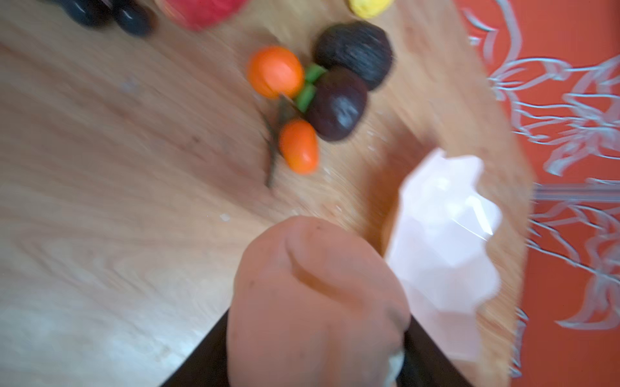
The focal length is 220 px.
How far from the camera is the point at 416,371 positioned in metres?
0.067

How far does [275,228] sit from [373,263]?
0.131ft

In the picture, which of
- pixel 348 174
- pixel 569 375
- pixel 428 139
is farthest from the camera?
pixel 569 375

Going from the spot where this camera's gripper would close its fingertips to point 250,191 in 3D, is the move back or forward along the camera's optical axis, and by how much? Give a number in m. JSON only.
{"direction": "forward", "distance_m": 0.095}

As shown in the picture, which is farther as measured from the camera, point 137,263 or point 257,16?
point 257,16

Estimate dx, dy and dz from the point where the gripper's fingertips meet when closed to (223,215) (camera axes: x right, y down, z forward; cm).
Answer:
(-7.4, -2.8, 8.3)

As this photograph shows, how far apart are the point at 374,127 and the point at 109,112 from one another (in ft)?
0.821

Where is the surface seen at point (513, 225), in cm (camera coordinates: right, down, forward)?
(52.6, 9.9, 57.5)

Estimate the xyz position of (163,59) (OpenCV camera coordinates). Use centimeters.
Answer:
(-10.9, -8.4, 15.5)

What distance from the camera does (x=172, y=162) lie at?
0.158 meters

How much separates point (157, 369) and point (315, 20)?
1.029 feet

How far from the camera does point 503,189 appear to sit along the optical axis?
535mm

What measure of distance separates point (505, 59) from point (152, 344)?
0.676m

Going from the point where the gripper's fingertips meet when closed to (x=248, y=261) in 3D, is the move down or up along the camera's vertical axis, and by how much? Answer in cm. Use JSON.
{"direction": "up", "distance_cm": 2.5}

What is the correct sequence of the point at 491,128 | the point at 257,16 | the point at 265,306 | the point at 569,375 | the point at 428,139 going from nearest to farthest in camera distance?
1. the point at 265,306
2. the point at 257,16
3. the point at 428,139
4. the point at 491,128
5. the point at 569,375

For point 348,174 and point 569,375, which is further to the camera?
point 569,375

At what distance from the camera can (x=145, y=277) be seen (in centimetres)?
14.9

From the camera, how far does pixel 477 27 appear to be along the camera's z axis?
41.6cm

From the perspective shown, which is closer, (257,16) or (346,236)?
(346,236)

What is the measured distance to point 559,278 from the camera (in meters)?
0.610

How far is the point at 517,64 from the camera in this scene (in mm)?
442

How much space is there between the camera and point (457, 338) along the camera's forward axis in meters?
0.277

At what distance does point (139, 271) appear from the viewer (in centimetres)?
14.7

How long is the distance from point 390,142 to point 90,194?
0.297m

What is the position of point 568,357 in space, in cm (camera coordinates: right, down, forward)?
(63.0, 40.2, 54.0)

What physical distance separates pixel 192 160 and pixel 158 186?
0.028 metres

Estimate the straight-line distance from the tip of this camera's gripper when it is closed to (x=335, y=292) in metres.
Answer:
0.031
